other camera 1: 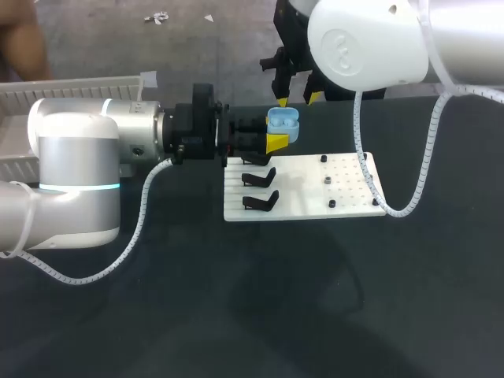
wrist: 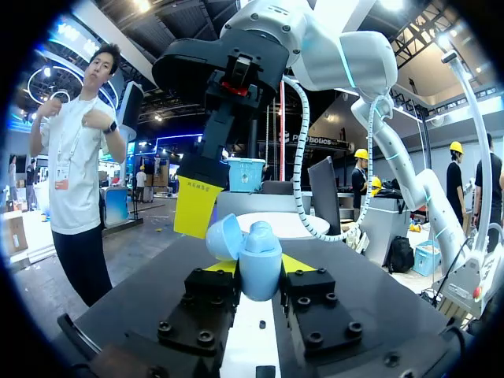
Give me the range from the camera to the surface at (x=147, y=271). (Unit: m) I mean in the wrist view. 0.32
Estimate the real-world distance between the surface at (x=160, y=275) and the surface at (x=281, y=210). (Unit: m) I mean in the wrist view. 1.17
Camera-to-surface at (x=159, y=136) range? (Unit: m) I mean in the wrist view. 5.89
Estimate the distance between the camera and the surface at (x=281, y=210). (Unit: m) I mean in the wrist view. 1.41
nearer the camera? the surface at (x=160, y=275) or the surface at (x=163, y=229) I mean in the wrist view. surface at (x=160, y=275)
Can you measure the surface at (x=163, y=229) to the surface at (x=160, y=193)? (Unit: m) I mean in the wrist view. 3.90
